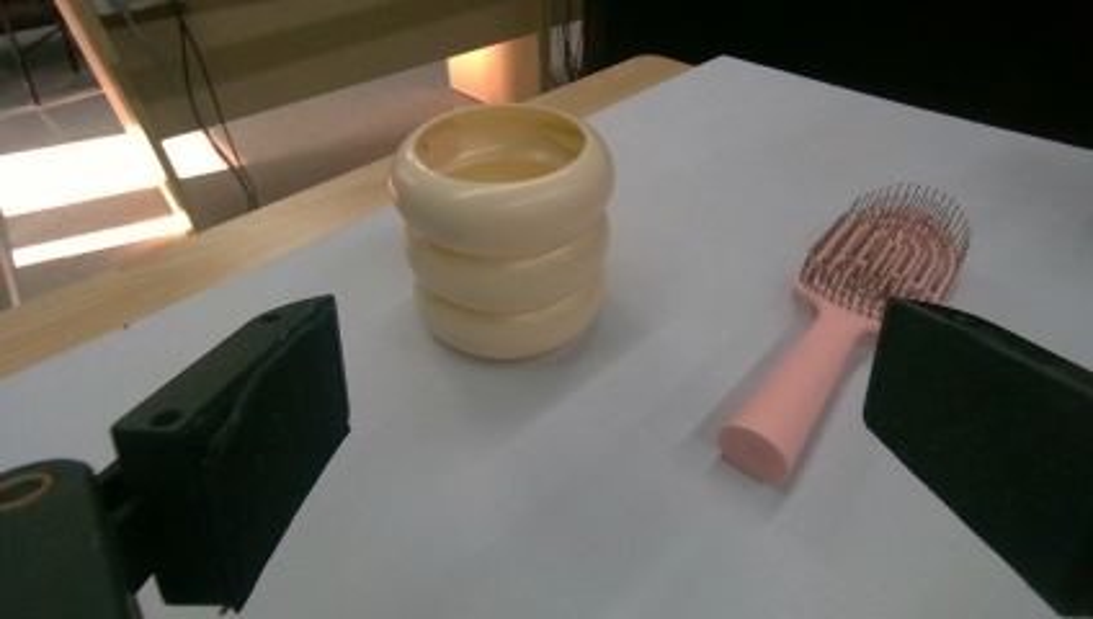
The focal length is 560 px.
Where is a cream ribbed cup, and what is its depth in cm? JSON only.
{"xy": [467, 205], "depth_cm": 22.3}
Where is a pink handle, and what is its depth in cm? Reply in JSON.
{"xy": [764, 434], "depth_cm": 21.5}
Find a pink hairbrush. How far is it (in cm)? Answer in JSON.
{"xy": [890, 251], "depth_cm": 31.3}
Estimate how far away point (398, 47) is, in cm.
145.8
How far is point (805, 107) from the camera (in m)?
0.495
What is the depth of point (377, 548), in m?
0.215
